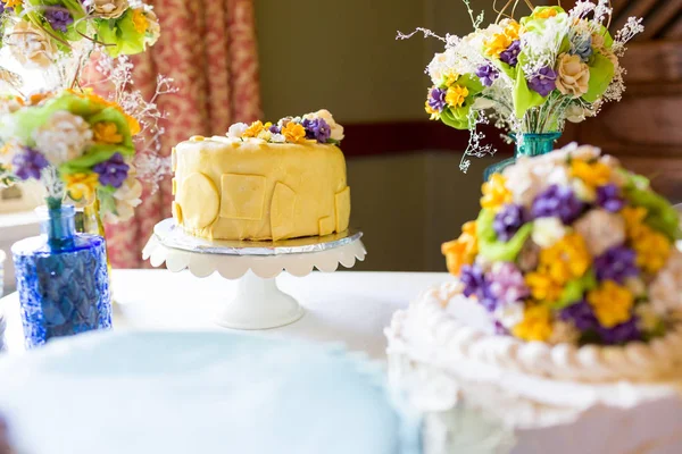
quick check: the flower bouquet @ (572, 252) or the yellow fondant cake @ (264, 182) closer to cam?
The flower bouquet is in front.
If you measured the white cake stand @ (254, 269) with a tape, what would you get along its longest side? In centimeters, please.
My estimate is 28.0 cm.
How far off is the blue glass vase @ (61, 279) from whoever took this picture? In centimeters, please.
Its depth is about 111.0 cm.
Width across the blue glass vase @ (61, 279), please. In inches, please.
About 4.1 in across.
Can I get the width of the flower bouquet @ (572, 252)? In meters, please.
My estimate is 0.191 m.
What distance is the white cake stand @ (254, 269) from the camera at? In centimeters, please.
The camera is 122.3 cm from the white cake stand @ (254, 269).
